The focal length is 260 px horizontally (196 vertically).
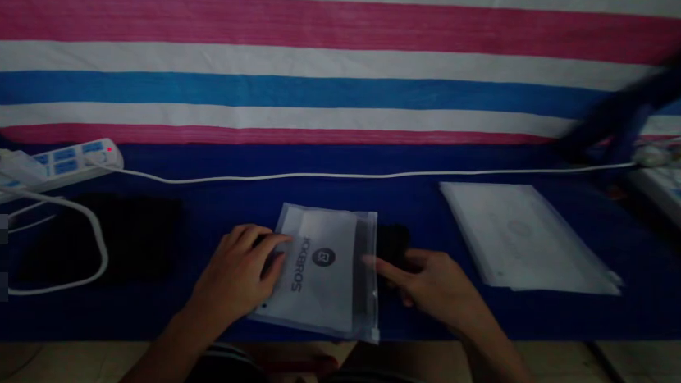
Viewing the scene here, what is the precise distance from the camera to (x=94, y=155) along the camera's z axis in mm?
352

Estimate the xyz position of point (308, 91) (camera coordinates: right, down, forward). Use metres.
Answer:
(-0.053, -0.230, 0.433)

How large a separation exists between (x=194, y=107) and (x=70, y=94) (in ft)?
0.68

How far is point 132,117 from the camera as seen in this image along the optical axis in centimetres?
39.1

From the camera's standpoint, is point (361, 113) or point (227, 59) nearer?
point (227, 59)

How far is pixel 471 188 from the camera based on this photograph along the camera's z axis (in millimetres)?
476

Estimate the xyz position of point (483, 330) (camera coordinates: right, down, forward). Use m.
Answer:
(0.114, 0.154, 0.286)

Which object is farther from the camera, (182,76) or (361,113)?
(361,113)

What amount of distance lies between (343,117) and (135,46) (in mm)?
374

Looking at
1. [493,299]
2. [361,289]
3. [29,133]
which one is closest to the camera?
[361,289]

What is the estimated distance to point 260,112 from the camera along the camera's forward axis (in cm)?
44.7

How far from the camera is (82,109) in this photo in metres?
0.35

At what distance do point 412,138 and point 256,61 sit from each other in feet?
1.19

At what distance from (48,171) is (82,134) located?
5.13 inches

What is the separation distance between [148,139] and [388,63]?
1.547 feet

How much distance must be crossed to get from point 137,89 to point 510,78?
0.61 meters

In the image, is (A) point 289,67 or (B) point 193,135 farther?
(B) point 193,135

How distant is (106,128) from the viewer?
0.40m

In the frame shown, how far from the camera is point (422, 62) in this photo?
0.41 meters

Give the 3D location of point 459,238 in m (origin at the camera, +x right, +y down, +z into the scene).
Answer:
(0.162, 0.085, 0.448)

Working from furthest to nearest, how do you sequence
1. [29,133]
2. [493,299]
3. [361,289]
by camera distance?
[493,299] → [29,133] → [361,289]

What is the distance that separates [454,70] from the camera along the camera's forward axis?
430mm

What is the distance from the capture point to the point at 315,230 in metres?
0.39
